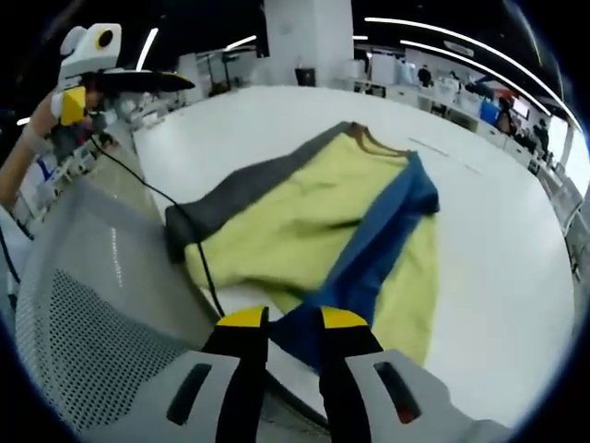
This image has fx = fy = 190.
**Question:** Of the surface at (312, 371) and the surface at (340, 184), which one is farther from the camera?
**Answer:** The surface at (340, 184).

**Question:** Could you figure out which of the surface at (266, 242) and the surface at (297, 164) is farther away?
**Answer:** The surface at (297, 164).

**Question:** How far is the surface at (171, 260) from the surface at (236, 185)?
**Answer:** About 14.6 centimeters.

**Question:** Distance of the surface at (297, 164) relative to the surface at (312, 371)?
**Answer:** About 27.5 centimeters.

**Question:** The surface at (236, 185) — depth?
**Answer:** About 28.7 centimeters.

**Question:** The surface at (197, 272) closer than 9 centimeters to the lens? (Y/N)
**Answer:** N.

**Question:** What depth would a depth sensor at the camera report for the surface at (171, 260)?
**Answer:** About 21.0 centimeters.

